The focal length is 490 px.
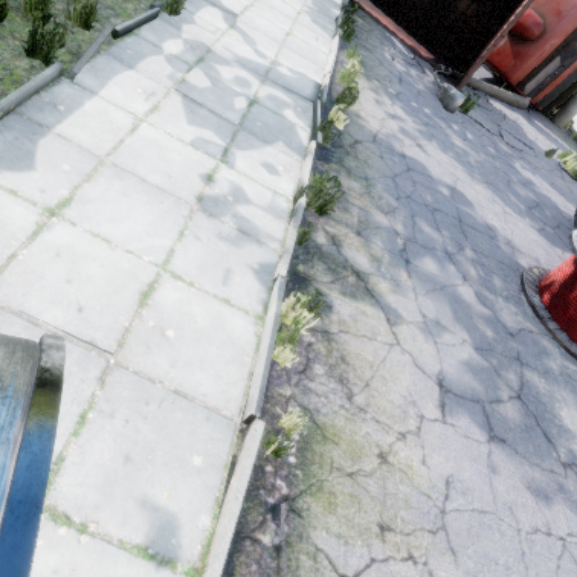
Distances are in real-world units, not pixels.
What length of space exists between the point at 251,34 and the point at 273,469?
807 centimetres

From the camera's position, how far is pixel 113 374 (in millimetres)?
3283

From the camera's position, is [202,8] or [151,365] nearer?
[151,365]

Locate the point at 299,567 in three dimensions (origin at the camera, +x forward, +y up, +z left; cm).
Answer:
(315, -165, -5)

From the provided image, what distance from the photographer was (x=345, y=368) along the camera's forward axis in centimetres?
448

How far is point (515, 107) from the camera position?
1573 cm

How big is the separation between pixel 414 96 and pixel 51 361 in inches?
455

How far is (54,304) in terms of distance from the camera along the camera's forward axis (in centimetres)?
334

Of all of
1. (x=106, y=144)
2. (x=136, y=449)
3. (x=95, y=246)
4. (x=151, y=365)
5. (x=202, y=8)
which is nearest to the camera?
(x=136, y=449)

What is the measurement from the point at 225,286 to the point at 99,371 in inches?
56.1

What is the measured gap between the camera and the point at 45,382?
107 centimetres

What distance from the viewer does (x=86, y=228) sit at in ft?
12.9

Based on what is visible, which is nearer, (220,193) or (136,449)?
(136,449)

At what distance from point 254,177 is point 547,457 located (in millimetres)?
4106

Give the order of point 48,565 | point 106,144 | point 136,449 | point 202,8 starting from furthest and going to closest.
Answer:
1. point 202,8
2. point 106,144
3. point 136,449
4. point 48,565

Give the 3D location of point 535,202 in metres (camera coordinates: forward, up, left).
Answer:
(10.23, 1.79, -4.87)

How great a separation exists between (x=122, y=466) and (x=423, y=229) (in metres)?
5.29

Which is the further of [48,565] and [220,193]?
[220,193]

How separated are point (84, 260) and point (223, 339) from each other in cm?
127

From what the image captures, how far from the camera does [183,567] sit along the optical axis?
9.31ft

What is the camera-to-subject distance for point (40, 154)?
416 cm

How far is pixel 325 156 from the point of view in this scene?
6.99 metres

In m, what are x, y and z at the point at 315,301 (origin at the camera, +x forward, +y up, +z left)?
(4.84, -0.10, -0.24)
